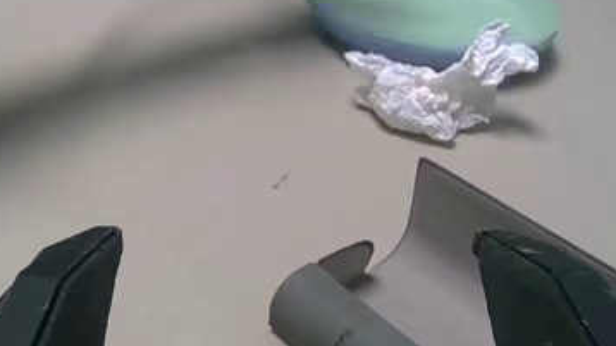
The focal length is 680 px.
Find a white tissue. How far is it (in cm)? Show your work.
Location: (417, 100)
Edges: (361, 104), (535, 67)
Size in the image = sqrt((535 - 361)**2 + (104 - 67)**2) = 178 px
Physical size ~ 9.9 cm
Depth = focal length * physical size / size in the image = 680 * 9.9 / 178 = 37.8 cm
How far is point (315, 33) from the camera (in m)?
0.503
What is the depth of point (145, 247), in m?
0.301
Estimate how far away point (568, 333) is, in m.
0.091
